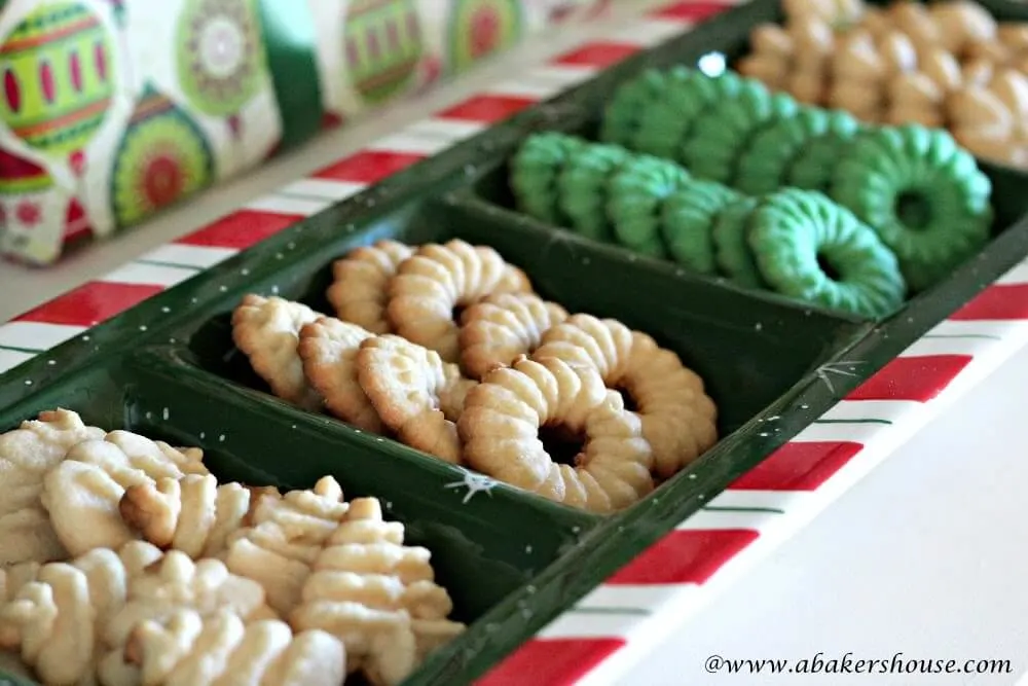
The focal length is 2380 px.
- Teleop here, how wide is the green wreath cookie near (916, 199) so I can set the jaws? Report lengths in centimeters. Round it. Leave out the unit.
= 4
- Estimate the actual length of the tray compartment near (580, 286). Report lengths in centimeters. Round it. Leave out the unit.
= 16
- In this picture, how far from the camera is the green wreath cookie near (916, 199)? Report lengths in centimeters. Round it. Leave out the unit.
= 63
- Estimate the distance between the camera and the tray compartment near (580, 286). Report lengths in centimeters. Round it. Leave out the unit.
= 60
